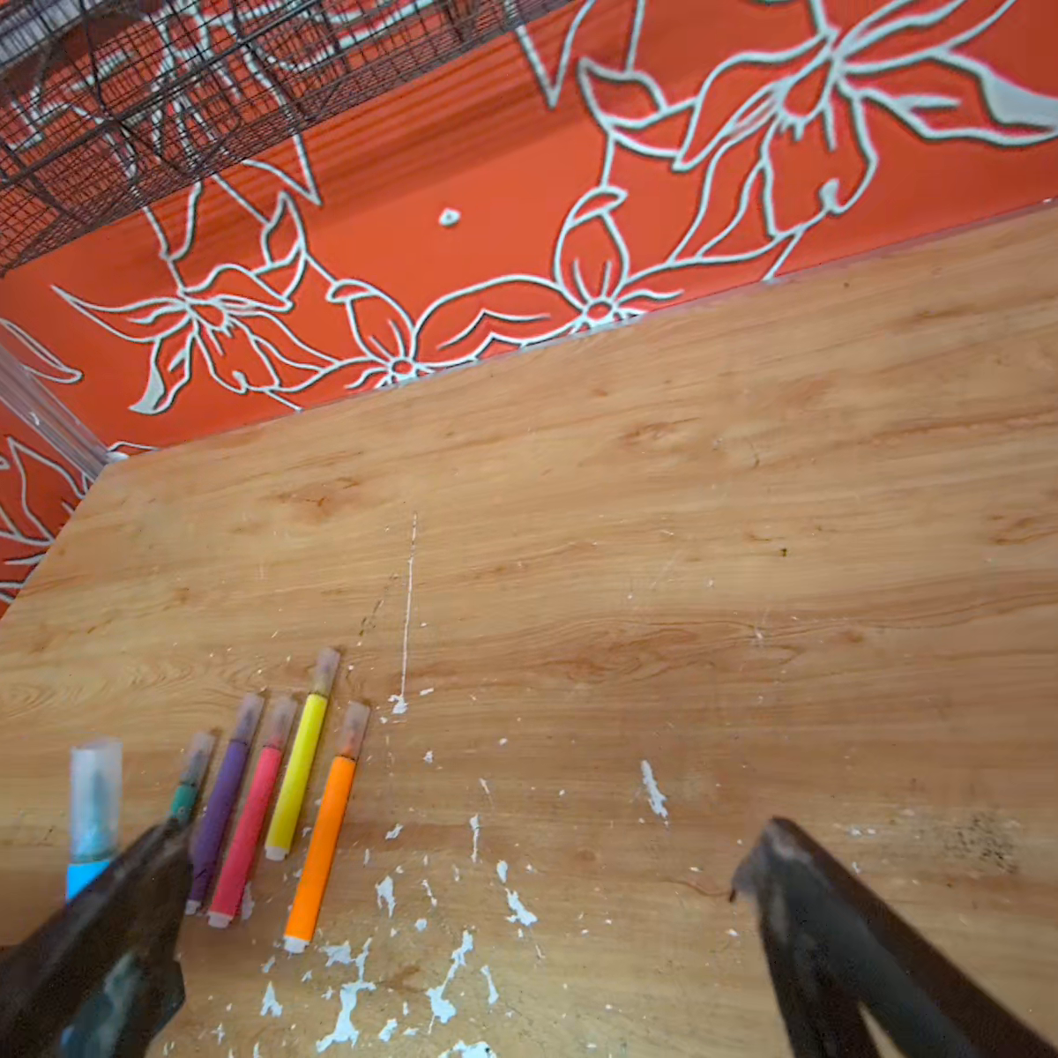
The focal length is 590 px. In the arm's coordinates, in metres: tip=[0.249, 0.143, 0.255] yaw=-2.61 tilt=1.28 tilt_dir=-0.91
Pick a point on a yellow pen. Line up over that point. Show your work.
Yellow pen: pixel (287, 809)
Where the gripper would land: (697, 1033)
Offset right in the picture ≈ -0.225 m
Offset up in the picture ≈ 0.114 m
Picture right, in the arm's axes = (cos(yaw), sin(yaw)) = (cos(-2.61), sin(-2.61)) = (-0.862, -0.507)
Picture up, in the arm's axes = (-sin(yaw), cos(yaw)) = (0.507, -0.862)
Move = offset right × picture right + offset up × picture up = -0.225 × (-0.862, -0.507) + 0.114 × (0.507, -0.862) = (0.252, 0.016) m
New position = tip + move = (0.249, 0.143) + (0.252, 0.016) = (0.501, 0.159) m
Length of the move = √(0.252² + 0.016²) = 0.253 m
Lined up before the move (within 0.02 m)? 0.253 ≥ 0.02, so no
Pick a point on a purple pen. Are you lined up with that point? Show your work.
Purple pen: pixel (211, 831)
Where the gripper would land: (697, 1033)
Offset right in the picture ≈ -0.285 m
Offset up in the picture ≈ 0.109 m
Picture right, in the arm's axes = (cos(yaw), sin(yaw)) = (cos(-2.61), sin(-2.61)) = (-0.862, -0.507)
Picture up, in the arm's axes = (-sin(yaw), cos(yaw)) = (0.507, -0.862)
Move = offset right × picture right + offset up × picture up = -0.285 × (-0.862, -0.507) + 0.109 × (0.507, -0.862) = (0.301, 0.051) m
New position = tip + move = (0.249, 0.143) + (0.301, 0.051) = (0.550, 0.194) m
Length of the move = √(0.301² + 0.051²) = 0.305 m
Lined up (within 0.02 m)? 0.305 ≥ 0.02, so no
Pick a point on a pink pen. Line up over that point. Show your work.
Pink pen: pixel (275, 729)
Where the gripper would land: (697, 1033)
Offset right in the picture ≈ -0.248 m
Offset up in the picture ≈ 0.169 m
Picture right, in the arm's axes = (cos(yaw), sin(yaw)) = (cos(-2.61), sin(-2.61)) = (-0.862, -0.507)
Picture up, in the arm's axes = (-sin(yaw), cos(yaw)) = (0.507, -0.862)
Move = offset right × picture right + offset up × picture up = -0.248 × (-0.862, -0.507) + 0.169 × (0.507, -0.862) = (0.299, -0.020) m
New position = tip + move = (0.249, 0.143) + (0.299, -0.020) = (0.548, 0.123) m
Length of the move = √(0.299² + (-0.020)²) = 0.300 m
Lined up before the move (within 0.02 m)? 0.300 ≥ 0.02, so no
